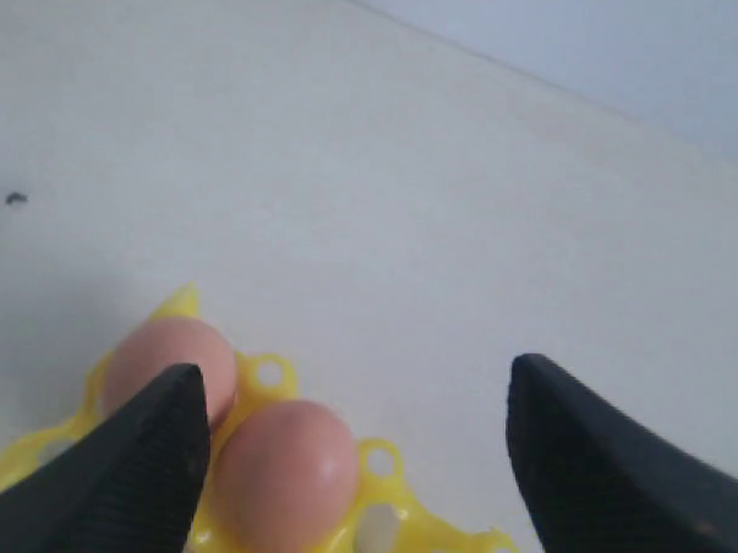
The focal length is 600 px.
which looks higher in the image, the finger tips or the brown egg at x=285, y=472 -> the finger tips
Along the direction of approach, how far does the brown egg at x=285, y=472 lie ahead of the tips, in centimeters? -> ~3.7 cm
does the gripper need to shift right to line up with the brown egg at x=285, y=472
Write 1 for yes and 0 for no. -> 0
